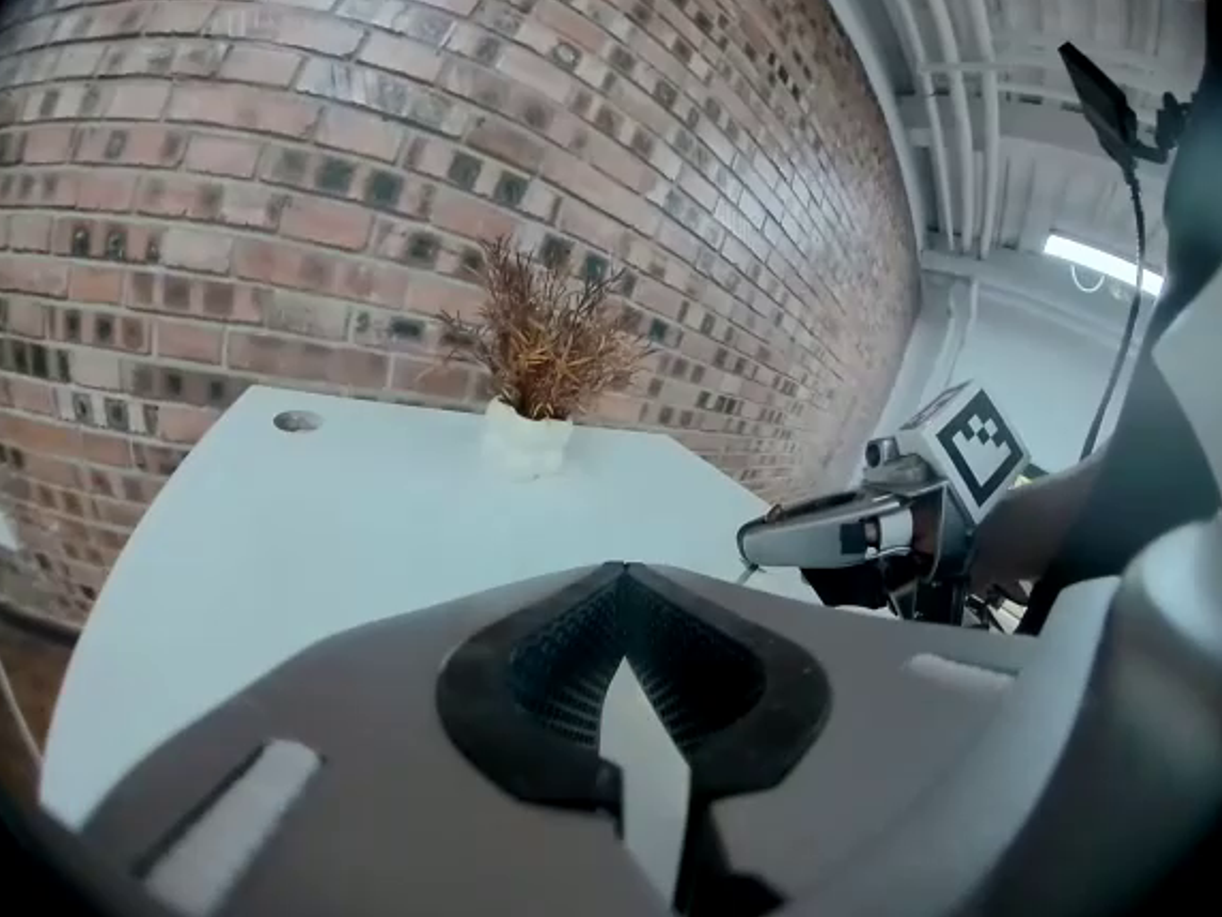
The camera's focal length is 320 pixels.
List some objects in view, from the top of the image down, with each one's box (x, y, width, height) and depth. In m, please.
1. dried brown plant: [442, 237, 210, 184], 0.297 m
2. white vase: [483, 398, 90, 83], 0.352 m

